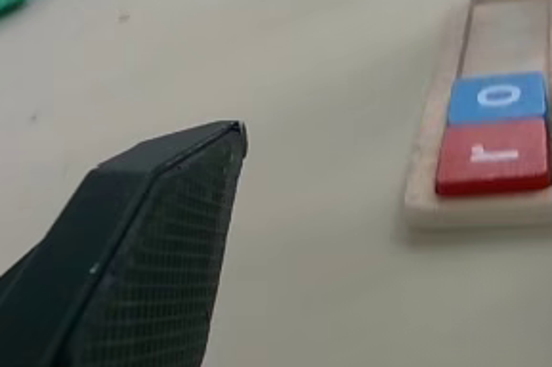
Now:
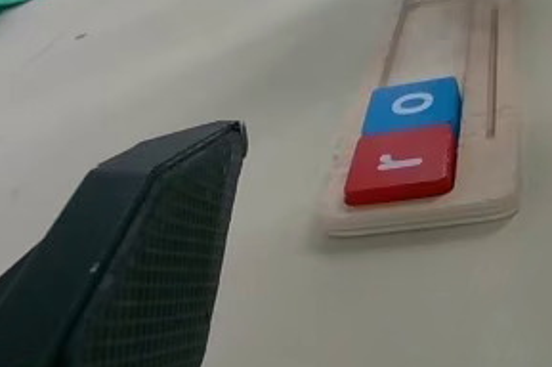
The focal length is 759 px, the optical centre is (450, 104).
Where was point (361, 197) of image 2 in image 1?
[454, 189]
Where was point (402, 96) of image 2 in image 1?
[486, 88]
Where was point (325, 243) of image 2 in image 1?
[414, 235]
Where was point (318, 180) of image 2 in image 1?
[397, 170]
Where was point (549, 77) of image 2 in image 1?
out of view
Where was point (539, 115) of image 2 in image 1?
out of view
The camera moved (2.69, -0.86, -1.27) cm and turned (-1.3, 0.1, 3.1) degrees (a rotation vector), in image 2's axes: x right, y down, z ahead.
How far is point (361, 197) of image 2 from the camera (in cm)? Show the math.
Same point in image 1: (454, 189)
Lens distortion: small
Without the rotation = (454, 189) rotated by (1.3, -0.1, -3.1) degrees = (457, 171)
Parallax in x = 457 − 361 = 96 px
Pixels from centre = 457 − 450 = 7 px
Depth = (focal length × move right − pixels from centre × move ahead) / parallax = (759 × 2.69 − 7 × (-1.27)) / 96 = (2041.71 − (-8.89)) / 96 = 2050.6 / 96 = 21.4 cm
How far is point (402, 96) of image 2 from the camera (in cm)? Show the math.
Same point in image 1: (486, 88)
Lens distortion: small
Without the rotation = (486, 88) rotated by (1.3, -0.1, -3.1) degrees = (483, 69)
Parallax in x = 483 − 402 = 81 px
Pixels from centre = 483 − 450 = 33 px
Depth = (focal length × move right − pixels from centre × move ahead) / parallax = (759 × 2.69 − 33 × (-1.27)) / 81 = (2041.71 − (-41.91)) / 81 = 2083.62 / 81 = 25.7 cm
